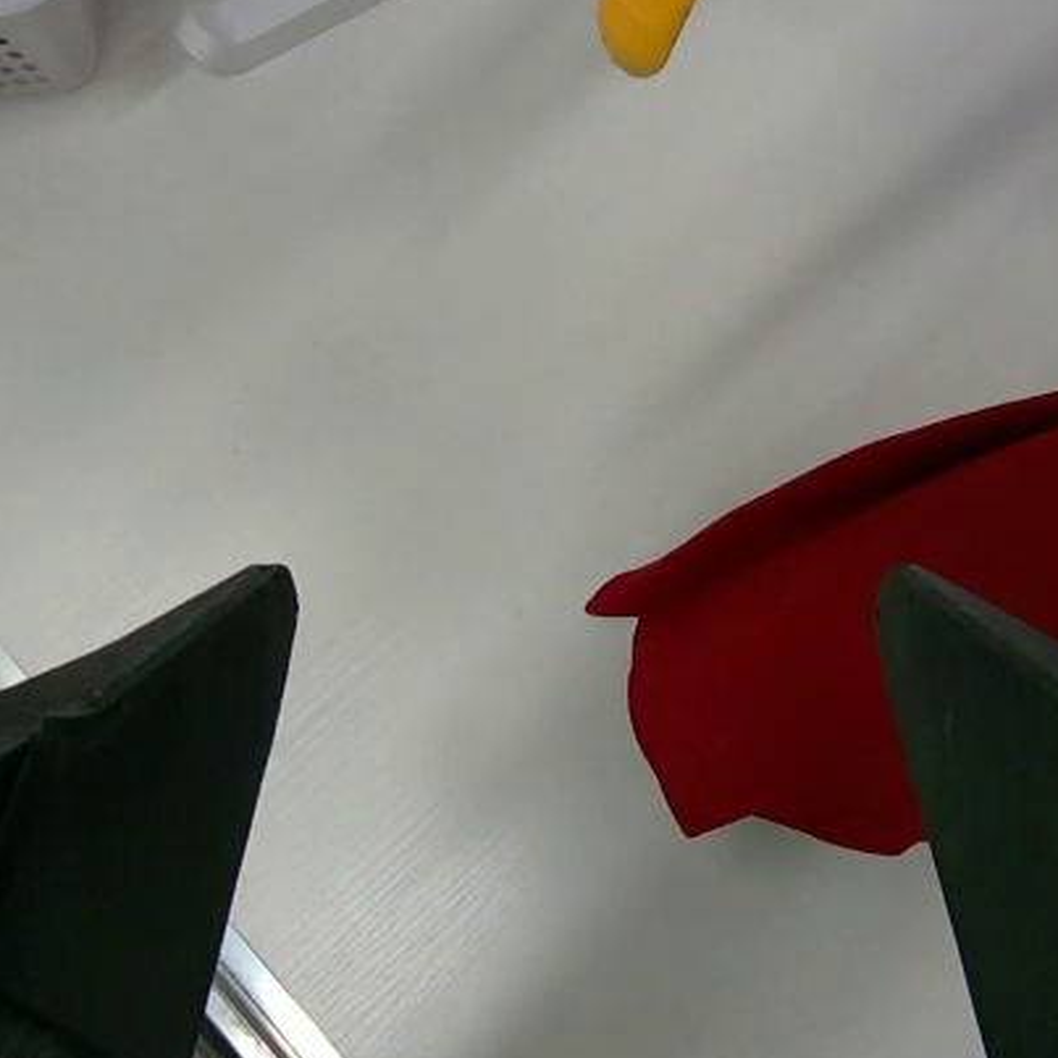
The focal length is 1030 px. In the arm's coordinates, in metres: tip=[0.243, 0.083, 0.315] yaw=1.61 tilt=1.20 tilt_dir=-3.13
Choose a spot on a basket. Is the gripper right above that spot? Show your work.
Basket: pixel (17, 38)
Going straight down, the gripper lands at: (555, 736)
Gap right in the image ≈ -0.242 m
Gap up in the image ≈ 0.294 m
Image right, in the arm's axes = (cos(yaw), sin(yaw)) = (cos(1.61), sin(1.61)) = (-0.039, 0.999)
Image up, in the arm's axes = (-sin(yaw), cos(yaw)) = (-0.999, -0.039)
Move = gap right · image right + gap up · image up = -0.242 · (-0.039, 0.999) + 0.294 · (-0.999, -0.039) = (-0.284, -0.253) m
Goal = tip + move = (0.243, 0.083) + (-0.284, -0.253) = (-0.041, -0.170) m
Distance to move = √((-0.284)² + (-0.253)²) = 0.380 m
Lined up (within 0.02 m)? 0.380 ≥ 0.02, so no
